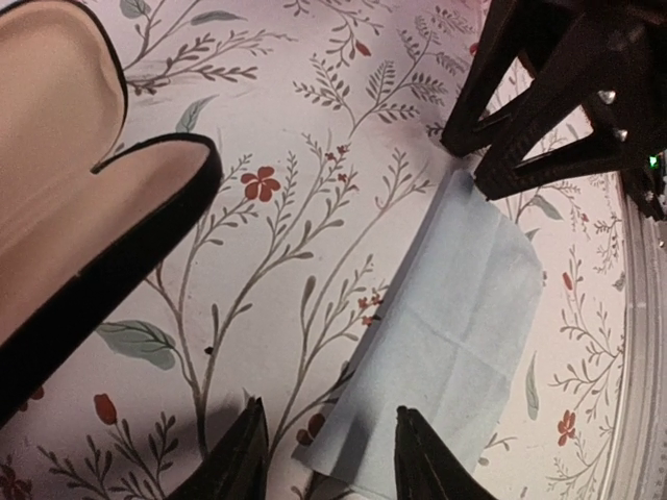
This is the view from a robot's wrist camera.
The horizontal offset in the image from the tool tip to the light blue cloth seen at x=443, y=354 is 4.2 cm to the right.
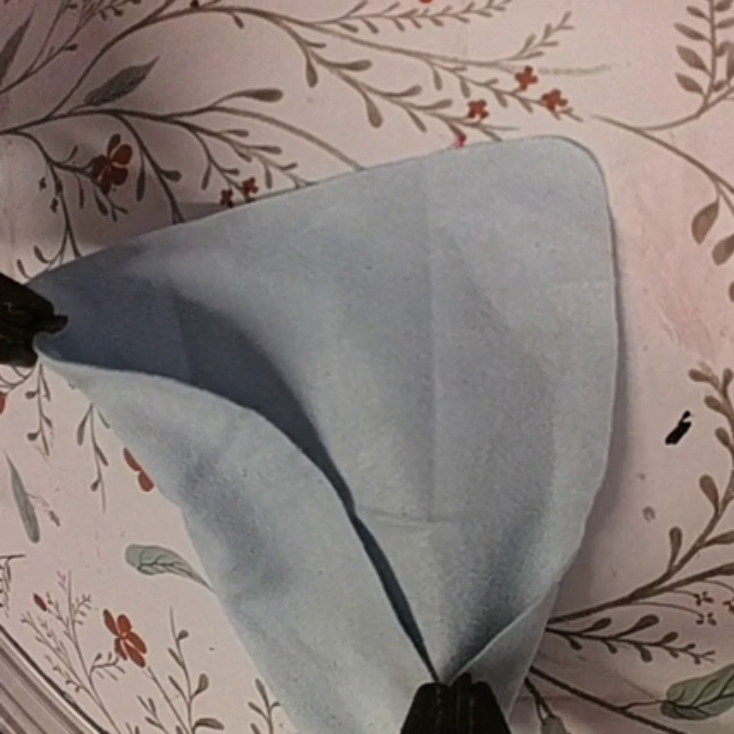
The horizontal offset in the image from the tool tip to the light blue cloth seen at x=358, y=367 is 1.7 cm to the left.
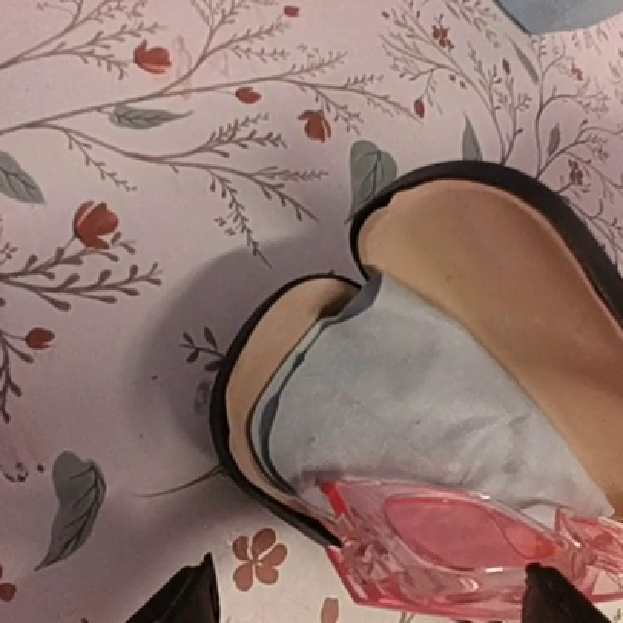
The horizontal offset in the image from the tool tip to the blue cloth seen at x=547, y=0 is 9.3 cm to the right.
